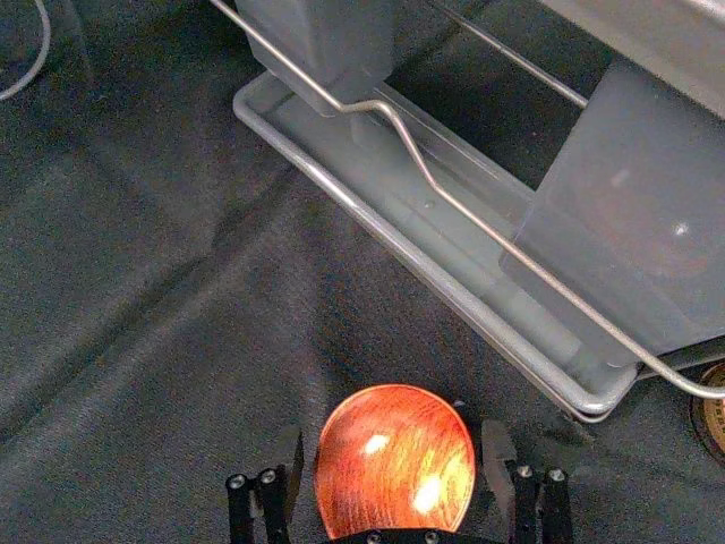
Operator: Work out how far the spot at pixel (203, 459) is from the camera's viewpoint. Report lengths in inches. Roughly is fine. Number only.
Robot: 8
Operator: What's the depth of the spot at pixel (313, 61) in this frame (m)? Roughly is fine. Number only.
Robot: 0.18
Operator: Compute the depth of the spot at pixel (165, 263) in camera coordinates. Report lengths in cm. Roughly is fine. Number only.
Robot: 22
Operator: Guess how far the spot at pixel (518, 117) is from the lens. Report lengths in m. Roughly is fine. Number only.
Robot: 0.25
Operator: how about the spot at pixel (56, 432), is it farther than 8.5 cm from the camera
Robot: Yep
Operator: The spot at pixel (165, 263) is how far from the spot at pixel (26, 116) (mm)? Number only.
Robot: 134
